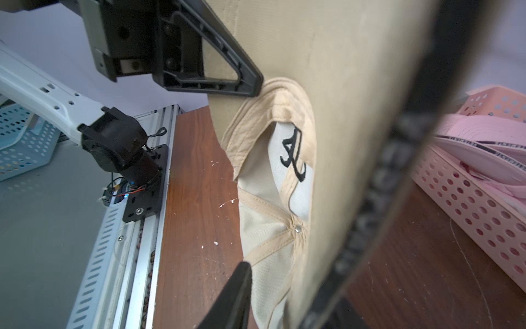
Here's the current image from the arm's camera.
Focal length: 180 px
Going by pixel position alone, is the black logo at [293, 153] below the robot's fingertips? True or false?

False

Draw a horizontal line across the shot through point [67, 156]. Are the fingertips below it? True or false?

True

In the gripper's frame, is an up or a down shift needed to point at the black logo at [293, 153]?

Up

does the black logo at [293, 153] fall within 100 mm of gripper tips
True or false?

True

